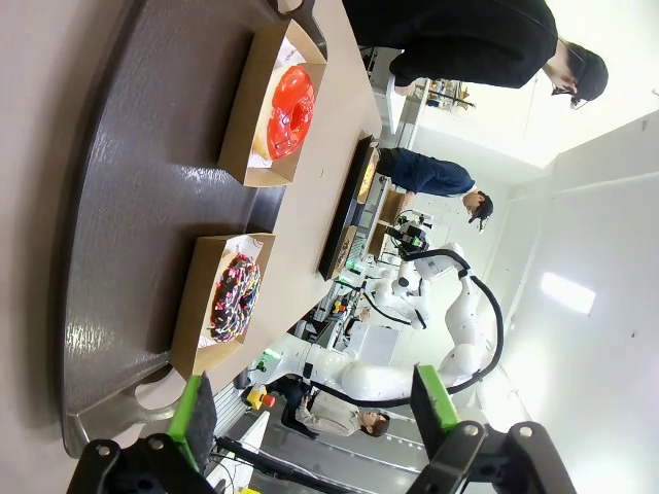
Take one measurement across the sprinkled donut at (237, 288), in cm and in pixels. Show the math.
Real size ≈ 9.3 cm
Edge pixels: (225, 342), (245, 255)
Size in pixels = √((245 - 225)² + (342 - 255)²) = 89 px
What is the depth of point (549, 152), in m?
4.092
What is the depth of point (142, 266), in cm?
25.8
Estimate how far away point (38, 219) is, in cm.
15.5
